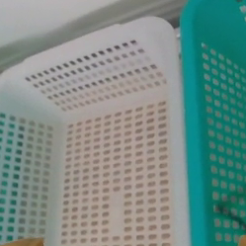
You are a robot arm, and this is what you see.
What distance separates the spot at pixel [159, 216] from the white basket at [110, 176]?
About 0.083 m.

Verify: the spot at pixel [239, 198] has smaller depth from the camera than the spot at pixel [159, 216].
Yep.

How far into the scene is the white basket at [110, 176], counting from the camera?
About 0.474 m.

depth of the spot at pixel [59, 146]
About 0.533 m.

In this picture, how far from the camera is the spot at pixel [24, 65]?
About 0.475 m.

Distance of the spot at pixel [137, 169] from the lens?
About 0.457 m.

Checking: how far is the spot at pixel [42, 227] from my camera right now?
About 0.491 m.

How far off is the spot at pixel [119, 112] from whoever took this picture?
About 0.498 m.

